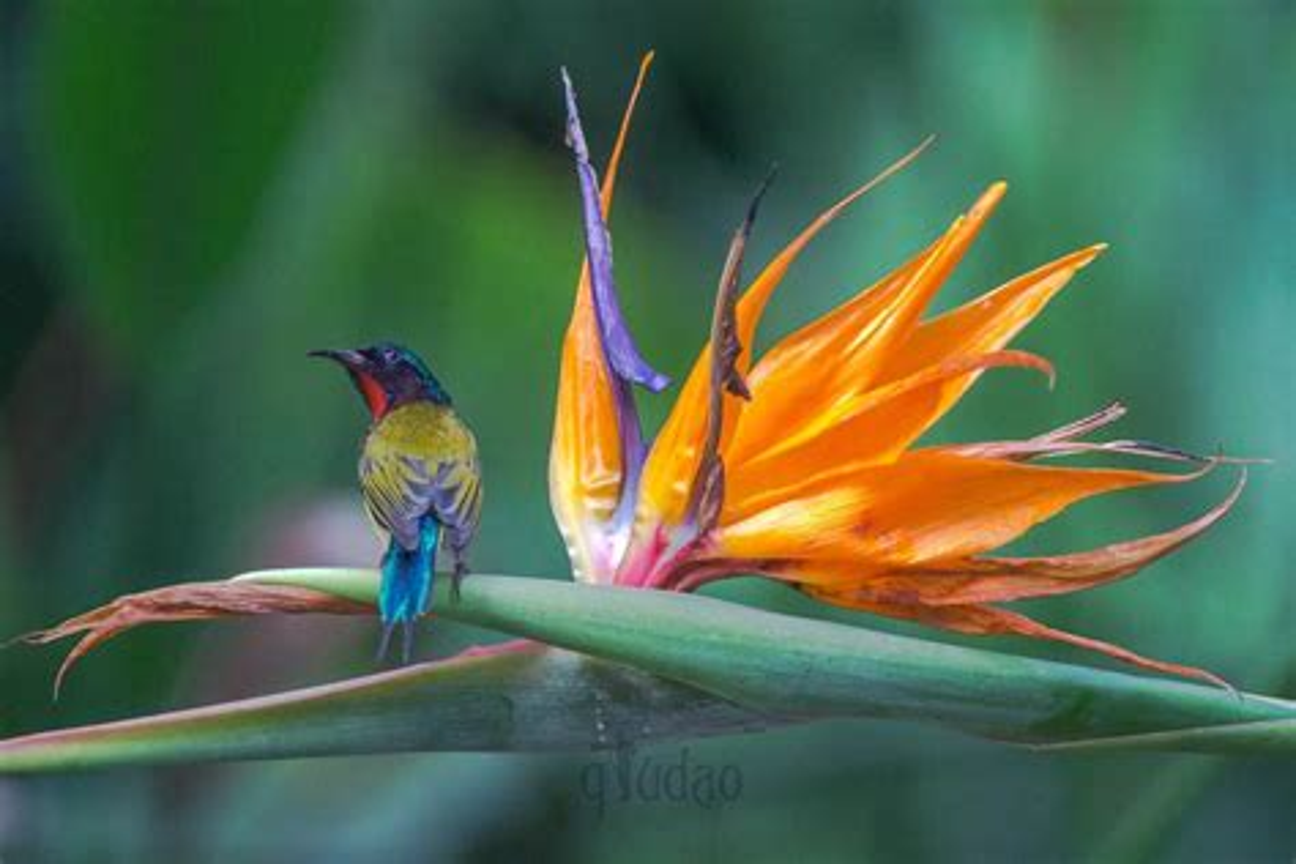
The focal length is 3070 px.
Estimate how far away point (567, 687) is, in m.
0.780
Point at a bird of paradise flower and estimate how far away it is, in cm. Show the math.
Pixel: (799, 449)
Endpoints: (28, 638), (1242, 474)
Span in pixels = √((1242 - 28)² + (638 - 474)²) = 1225 px
Real span ≈ 32.6 cm
Distance = focal length × real span / span in pixels = 3070 × 32.6 / 1225 = 81.7 cm
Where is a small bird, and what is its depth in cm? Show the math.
Pixel: (411, 479)
Endpoints: (397, 345), (408, 660)
Span in pixels = √((408 - 397)² + (660 - 345)²) = 315 px
Real span ≈ 7.9 cm
Distance = focal length × real span / span in pixels = 3070 × 7.9 / 315 = 77.0 cm
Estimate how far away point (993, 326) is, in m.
0.824
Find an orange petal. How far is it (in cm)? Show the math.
Pixel: (589, 414)
Endpoints: (578, 578), (649, 53)
Span in pixels = √((649 - 578)² + (578 - 53)²) = 530 px
Real span ≈ 14.6 cm
Distance = focal length × real span / span in pixels = 3070 × 14.6 / 530 = 84.6 cm
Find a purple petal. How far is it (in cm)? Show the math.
Pixel: (723, 373)
Endpoints: (701, 531), (772, 168)
Span in pixels = √((772 - 701)² + (531 - 168)²) = 370 px
Real span ≈ 9.7 cm
Distance = focal length × real span / span in pixels = 3070 × 9.7 / 370 = 80.5 cm
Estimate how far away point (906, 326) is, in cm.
82.0
